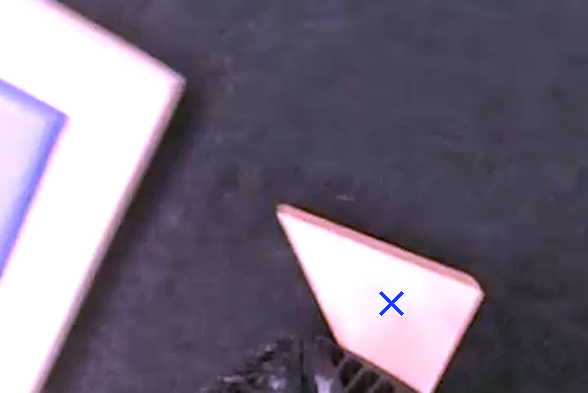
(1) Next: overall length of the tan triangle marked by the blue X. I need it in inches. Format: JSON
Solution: {"result_in": 1.2}
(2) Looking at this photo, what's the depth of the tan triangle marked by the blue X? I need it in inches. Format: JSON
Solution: {"result_in": 4.5}
